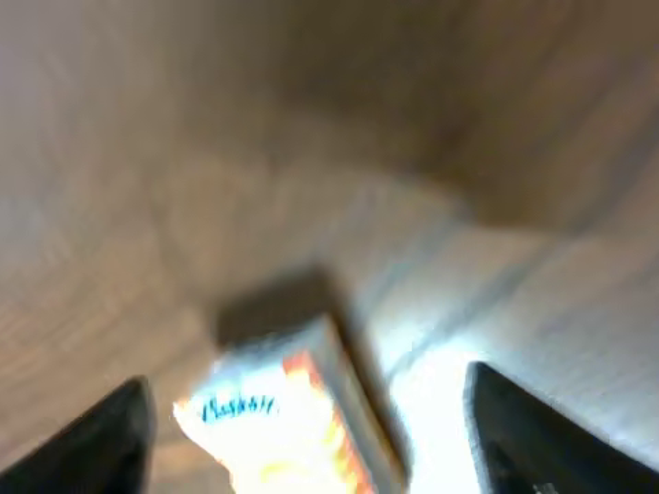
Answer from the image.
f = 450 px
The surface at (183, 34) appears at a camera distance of 14.2 centimetres.
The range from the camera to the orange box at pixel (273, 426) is 12.8 centimetres.
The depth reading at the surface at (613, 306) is 13.0 centimetres.
